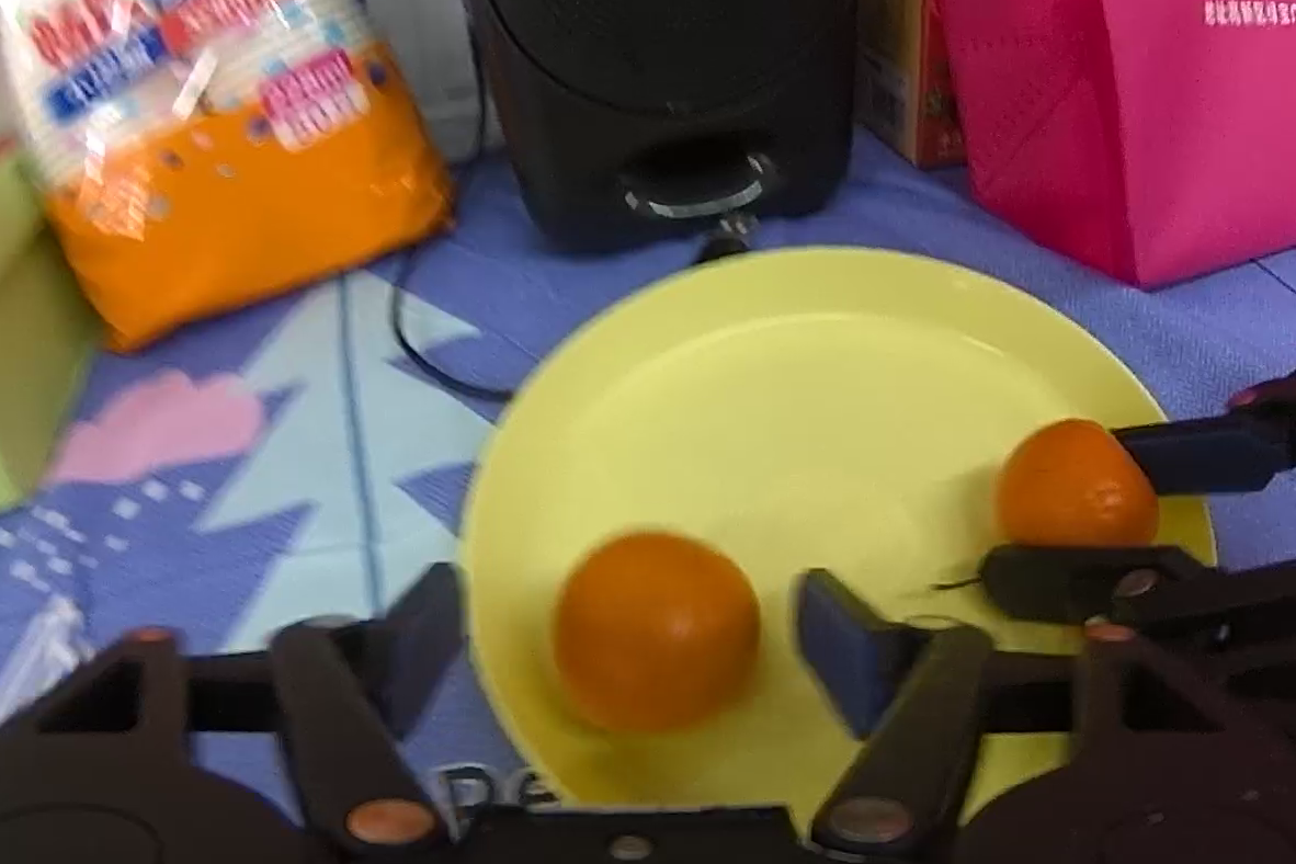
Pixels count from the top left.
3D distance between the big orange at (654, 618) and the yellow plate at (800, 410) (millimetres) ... 98
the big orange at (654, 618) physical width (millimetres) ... 40
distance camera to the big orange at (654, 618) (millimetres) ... 145
